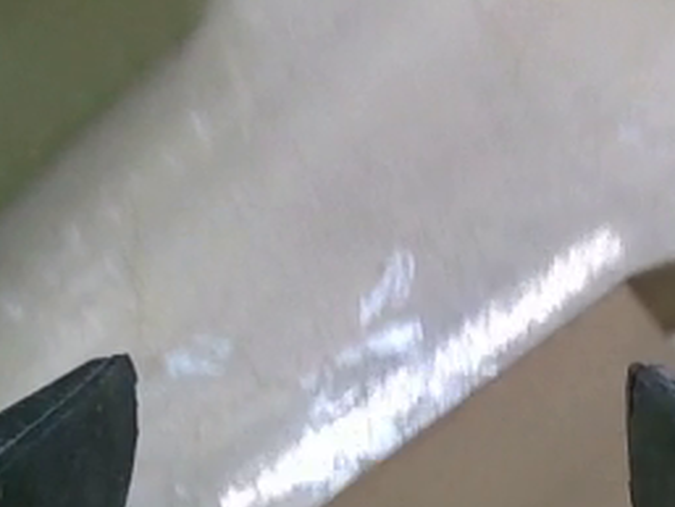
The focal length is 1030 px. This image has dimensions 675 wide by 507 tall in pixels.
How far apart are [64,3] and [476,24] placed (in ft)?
0.611

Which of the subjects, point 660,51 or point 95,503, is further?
point 660,51

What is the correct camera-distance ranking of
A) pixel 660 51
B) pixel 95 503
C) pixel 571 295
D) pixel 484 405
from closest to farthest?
1. pixel 95 503
2. pixel 484 405
3. pixel 571 295
4. pixel 660 51

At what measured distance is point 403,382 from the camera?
37.1cm

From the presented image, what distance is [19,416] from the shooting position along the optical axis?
0.123 m

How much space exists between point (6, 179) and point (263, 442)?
12.4 cm

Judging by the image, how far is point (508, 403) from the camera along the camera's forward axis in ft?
0.854

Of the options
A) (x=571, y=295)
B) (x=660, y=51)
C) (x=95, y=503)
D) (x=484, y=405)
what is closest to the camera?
(x=95, y=503)

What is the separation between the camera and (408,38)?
0.415m

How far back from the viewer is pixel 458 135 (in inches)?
15.83

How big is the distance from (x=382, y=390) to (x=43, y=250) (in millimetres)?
132

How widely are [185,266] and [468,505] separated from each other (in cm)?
16.5

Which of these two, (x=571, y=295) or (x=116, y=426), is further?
(x=571, y=295)

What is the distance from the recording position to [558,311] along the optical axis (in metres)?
0.382

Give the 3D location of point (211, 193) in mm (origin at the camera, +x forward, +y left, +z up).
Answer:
(390, 46, 23)

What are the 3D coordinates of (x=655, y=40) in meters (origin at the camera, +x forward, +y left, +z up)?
(0.421, -0.135, 0.090)

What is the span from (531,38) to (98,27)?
7.19 inches

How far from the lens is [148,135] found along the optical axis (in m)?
0.396

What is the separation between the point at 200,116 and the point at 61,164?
0.178 feet

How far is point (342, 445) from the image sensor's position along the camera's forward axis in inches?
14.30

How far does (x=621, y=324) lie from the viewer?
26.5cm

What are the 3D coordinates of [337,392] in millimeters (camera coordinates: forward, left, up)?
(369, -1, -49)

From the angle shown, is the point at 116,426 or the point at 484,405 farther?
the point at 484,405
